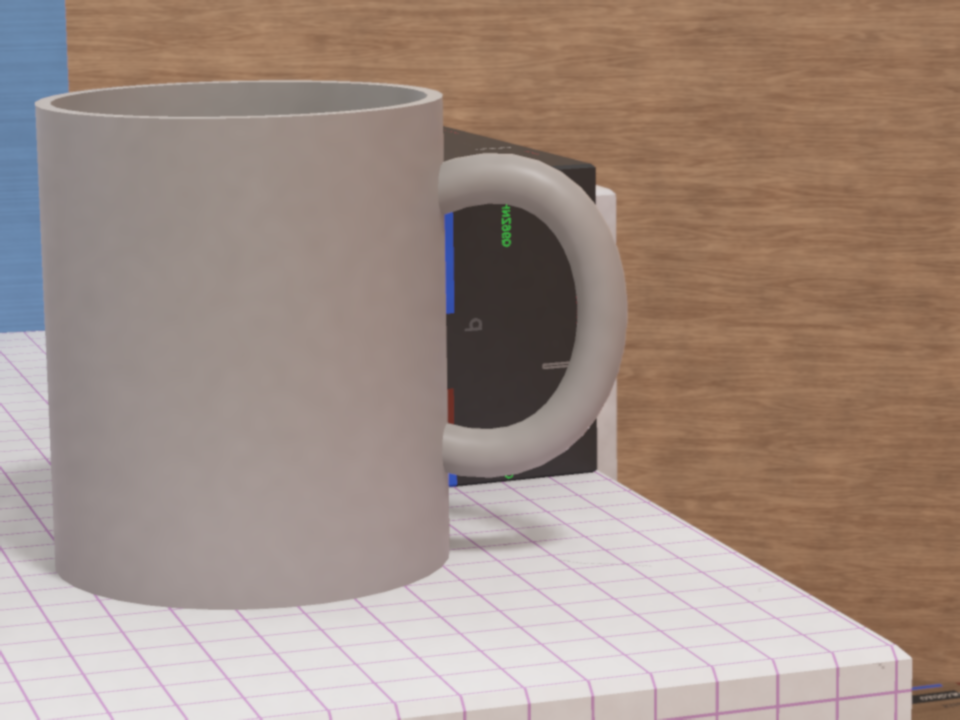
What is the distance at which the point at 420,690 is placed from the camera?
1.550ft

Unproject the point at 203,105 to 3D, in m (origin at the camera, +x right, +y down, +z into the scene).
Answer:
(-0.059, -0.054, 0.582)

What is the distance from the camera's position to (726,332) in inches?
134.45

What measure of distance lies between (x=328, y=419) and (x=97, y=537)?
0.052m

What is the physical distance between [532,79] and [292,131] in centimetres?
291.8

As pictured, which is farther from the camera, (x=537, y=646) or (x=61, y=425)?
(x=61, y=425)

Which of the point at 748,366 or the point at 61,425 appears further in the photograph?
the point at 748,366

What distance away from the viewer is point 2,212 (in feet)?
2.690

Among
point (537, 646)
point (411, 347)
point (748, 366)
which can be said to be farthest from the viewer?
point (748, 366)

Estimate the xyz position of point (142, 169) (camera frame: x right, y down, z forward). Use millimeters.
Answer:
(-63, -36, 511)

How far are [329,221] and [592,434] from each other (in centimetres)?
13.5

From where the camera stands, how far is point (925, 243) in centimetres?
334.1

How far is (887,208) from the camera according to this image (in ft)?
10.968

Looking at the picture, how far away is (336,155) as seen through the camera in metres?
0.513

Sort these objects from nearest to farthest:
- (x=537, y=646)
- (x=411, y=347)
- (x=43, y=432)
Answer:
1. (x=537, y=646)
2. (x=411, y=347)
3. (x=43, y=432)

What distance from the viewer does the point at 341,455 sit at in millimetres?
524

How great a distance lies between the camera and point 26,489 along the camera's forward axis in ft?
2.048

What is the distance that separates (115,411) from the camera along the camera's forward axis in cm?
52.3

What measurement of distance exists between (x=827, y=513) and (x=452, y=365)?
9.371 ft

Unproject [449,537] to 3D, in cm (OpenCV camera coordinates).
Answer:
(-0.6, 3.7, 56.5)

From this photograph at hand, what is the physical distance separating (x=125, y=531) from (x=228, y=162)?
7.6cm

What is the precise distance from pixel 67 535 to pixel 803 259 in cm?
288.0
